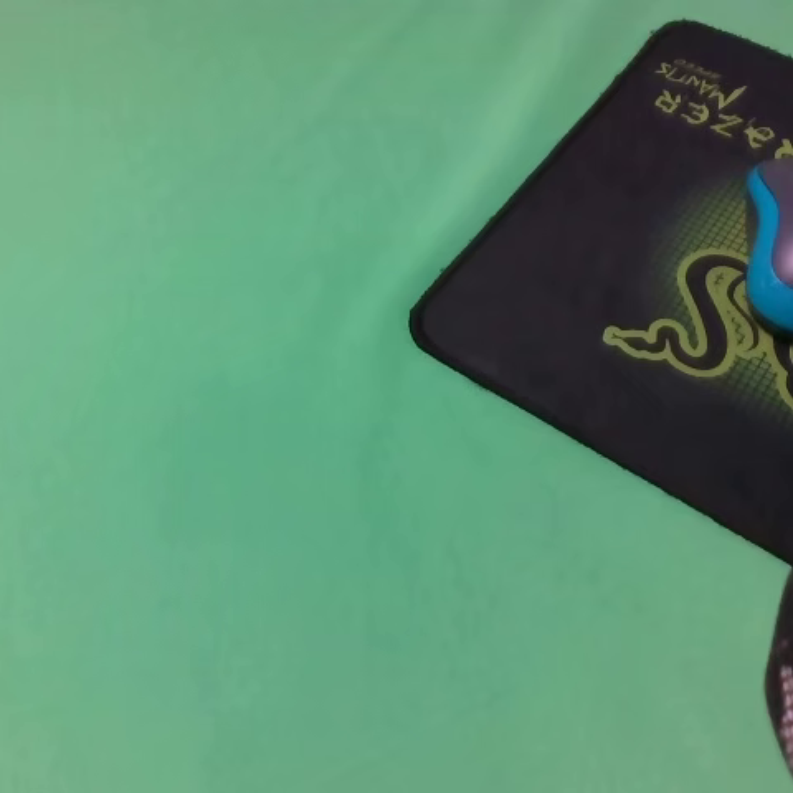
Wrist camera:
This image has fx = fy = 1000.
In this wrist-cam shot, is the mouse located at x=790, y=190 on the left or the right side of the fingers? Right.
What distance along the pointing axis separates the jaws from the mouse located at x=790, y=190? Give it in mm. Roughly 316 mm.
